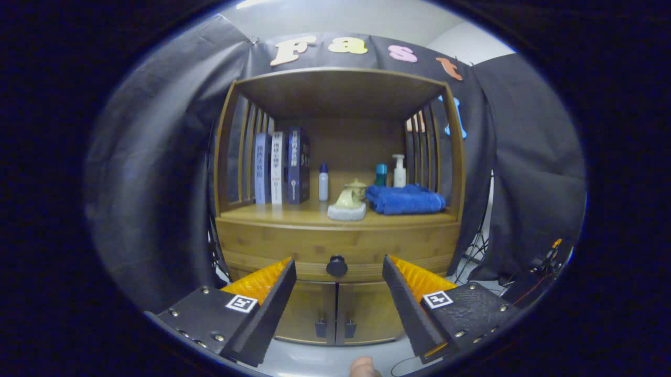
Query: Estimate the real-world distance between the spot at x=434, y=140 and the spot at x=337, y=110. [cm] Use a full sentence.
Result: The vector from the spot at x=434, y=140 to the spot at x=337, y=110 has a length of 35.7 cm.
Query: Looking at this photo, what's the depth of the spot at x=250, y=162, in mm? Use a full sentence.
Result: From where the picture was taken, the spot at x=250, y=162 is about 454 mm away.
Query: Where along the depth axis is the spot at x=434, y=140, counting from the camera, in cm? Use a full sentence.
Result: The spot at x=434, y=140 has a depth from the camera of 41.4 cm.
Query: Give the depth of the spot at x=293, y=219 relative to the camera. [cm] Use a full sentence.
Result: Seen from the camera, the spot at x=293, y=219 lies at a depth of 33.2 cm.
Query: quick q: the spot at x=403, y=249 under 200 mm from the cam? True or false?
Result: false
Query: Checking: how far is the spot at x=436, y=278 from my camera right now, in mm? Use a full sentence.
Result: Relative to the camera, the spot at x=436, y=278 sits at a depth of 92 mm.
